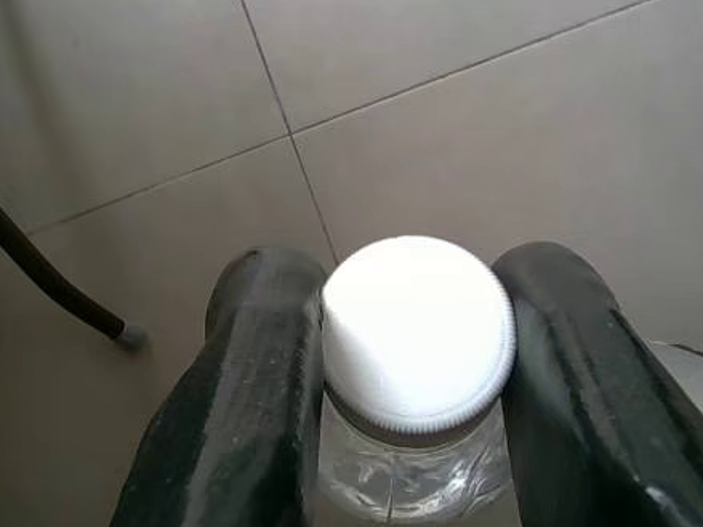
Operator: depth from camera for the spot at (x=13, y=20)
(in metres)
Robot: 0.667 m or so.
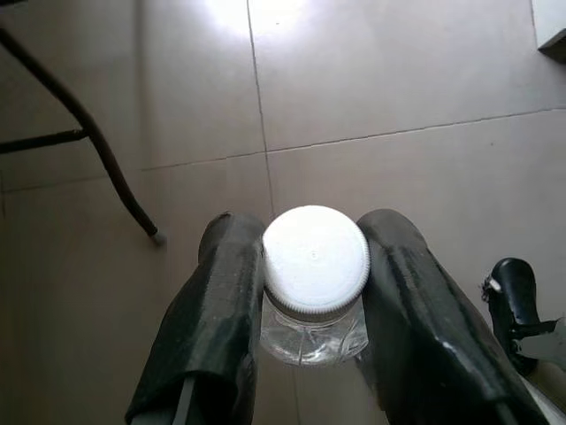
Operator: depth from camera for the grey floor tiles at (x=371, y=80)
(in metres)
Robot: 0.676 m or so.
